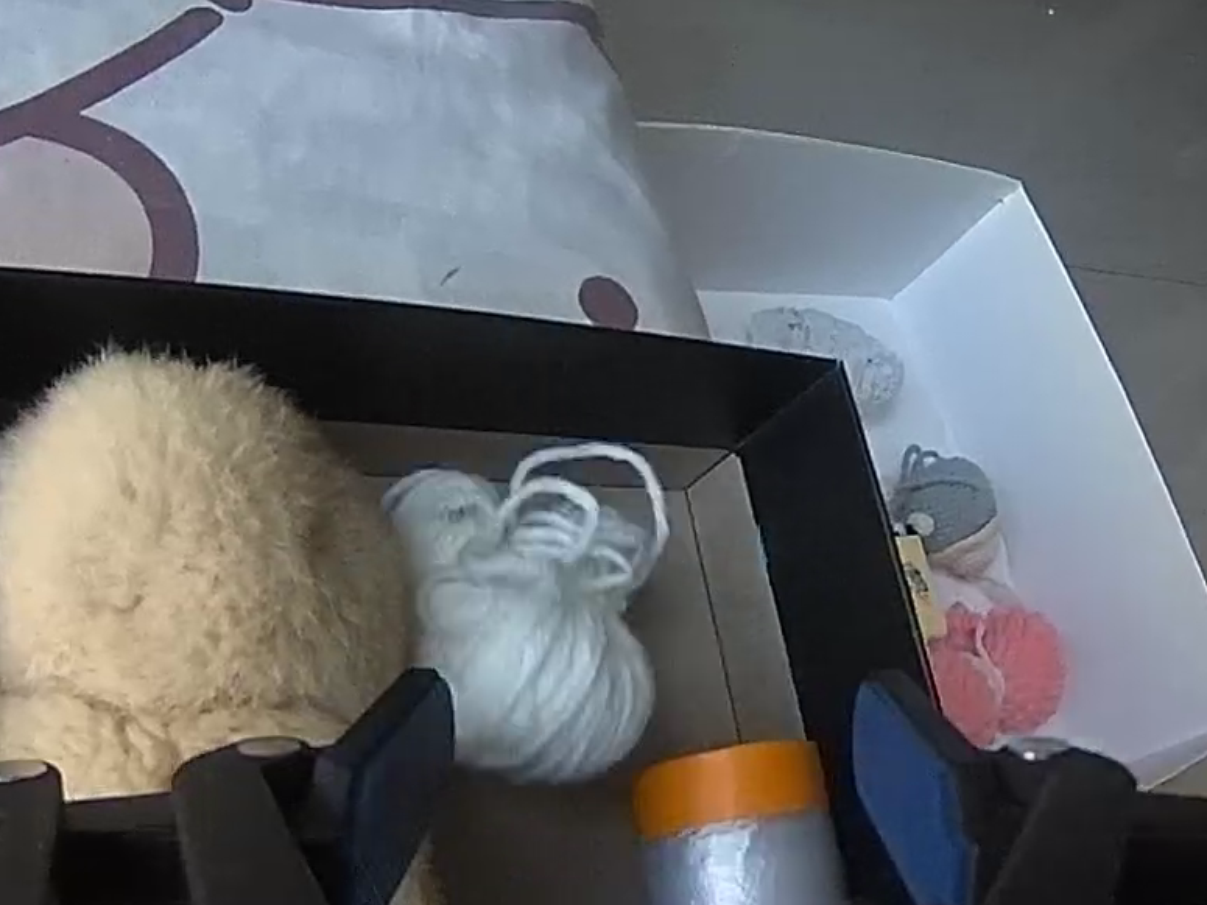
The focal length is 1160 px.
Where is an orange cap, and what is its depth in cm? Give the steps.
Position in the image: (738, 784)
Edges: (633, 803), (822, 768)
Size in the image = √((822 − 633)² + (803 − 768)²) = 192 px
True size ≈ 4.2 cm
Distance from the camera = focal length × true size / size in the image = 1160 × 4.2 / 192 = 25.4 cm
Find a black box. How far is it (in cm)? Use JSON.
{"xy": [774, 600], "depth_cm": 27.9}
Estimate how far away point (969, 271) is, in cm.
62.6
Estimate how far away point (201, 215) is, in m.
0.276
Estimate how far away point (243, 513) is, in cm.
16.5
